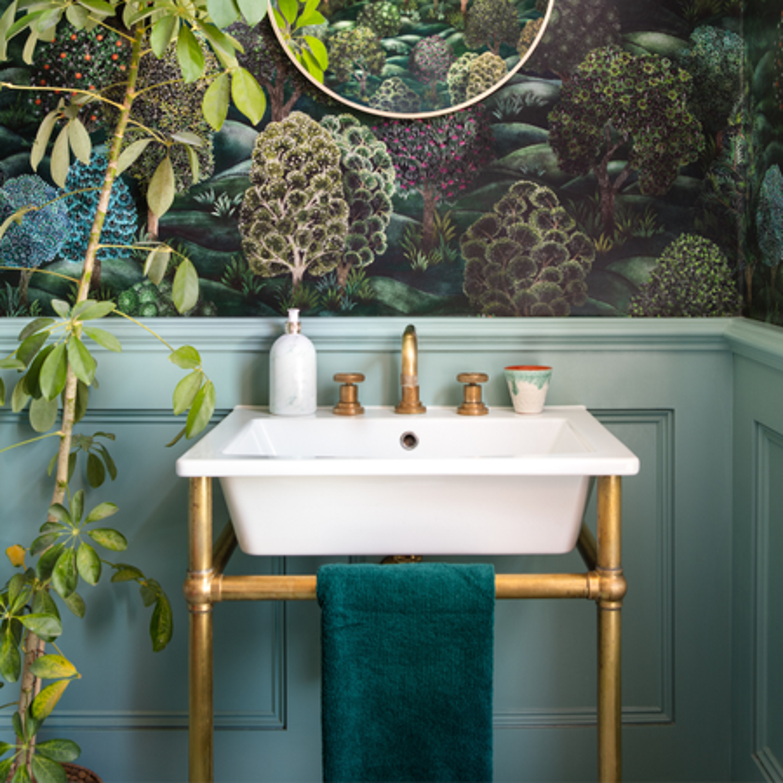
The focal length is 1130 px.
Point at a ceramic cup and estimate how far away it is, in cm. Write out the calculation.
Pixel: (528, 387)
Edge pixels: (528, 413), (529, 366)
Size in the image = √((529 − 528)² + (413 − 366)²) = 47 px
Actual size ≈ 7.8 cm
Depth = focal length × actual size / size in the image = 1130 × 7.8 / 47 = 187.5 cm
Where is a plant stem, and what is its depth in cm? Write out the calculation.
Pixel: (72, 380)
Edge pixels: (30, 761), (140, 25)
Size in the image = √((140 − 30)² + (761 − 25)²) = 744 px
Actual size ≈ 114.5 cm
Depth = focal length × actual size / size in the image = 1130 × 114.5 / 744 = 173.9 cm
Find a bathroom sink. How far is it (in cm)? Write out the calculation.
Pixel: (408, 479)
Edge pixels: (181, 475), (637, 472)
Size in the image = √((637 − 181)² + (475 − 472)²) = 456 px
Actual size ≈ 65.3 cm
Depth = focal length × actual size / size in the image = 1130 × 65.3 / 456 = 161.8 cm
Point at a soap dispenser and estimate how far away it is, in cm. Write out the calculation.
Pixel: (293, 371)
Edge pixels: (291, 414), (293, 310)
Size in the image = √((293 − 291)² + (414 − 310)²) = 104 px
Actual size ≈ 17.3 cm
Depth = focal length × actual size / size in the image = 1130 × 17.3 / 104 = 188.0 cm
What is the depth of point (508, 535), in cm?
163.0
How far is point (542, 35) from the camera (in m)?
1.93
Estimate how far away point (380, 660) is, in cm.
156.2
